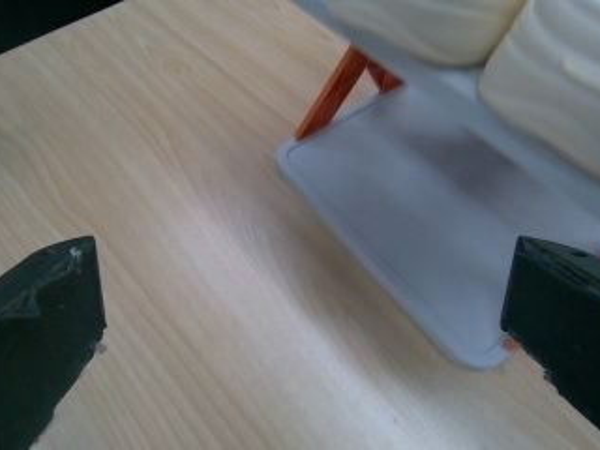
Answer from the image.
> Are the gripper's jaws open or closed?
The jaws are open, with a wide gap between them.
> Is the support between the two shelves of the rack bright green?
No, the support between the shelves is orange-brown.
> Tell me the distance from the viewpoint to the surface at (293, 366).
285 mm
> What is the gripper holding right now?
Nothing
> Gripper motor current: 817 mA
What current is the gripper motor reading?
817 mA
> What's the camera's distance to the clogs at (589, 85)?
140 mm
